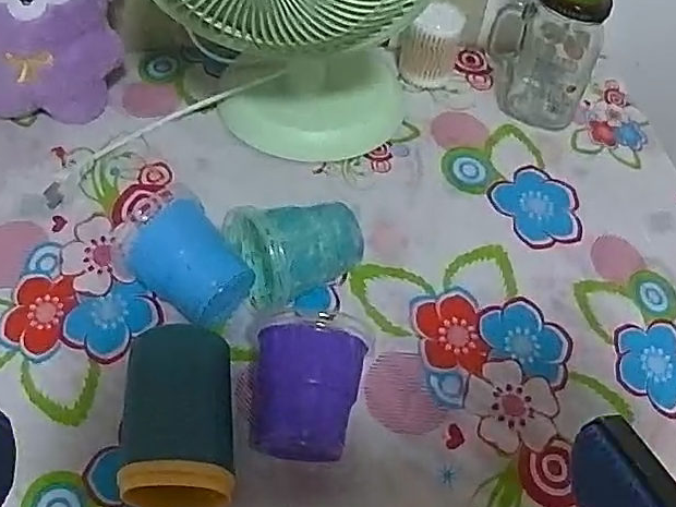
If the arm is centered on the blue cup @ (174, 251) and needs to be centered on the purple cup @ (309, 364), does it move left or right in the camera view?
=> right
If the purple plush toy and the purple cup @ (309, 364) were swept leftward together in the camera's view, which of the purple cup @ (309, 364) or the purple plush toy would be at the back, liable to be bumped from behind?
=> the purple cup
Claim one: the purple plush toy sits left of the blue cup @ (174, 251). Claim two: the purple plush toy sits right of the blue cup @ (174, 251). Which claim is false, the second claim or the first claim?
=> the second claim
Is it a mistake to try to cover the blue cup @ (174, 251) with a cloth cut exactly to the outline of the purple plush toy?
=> no
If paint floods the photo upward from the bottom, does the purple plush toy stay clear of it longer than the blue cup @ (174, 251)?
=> yes
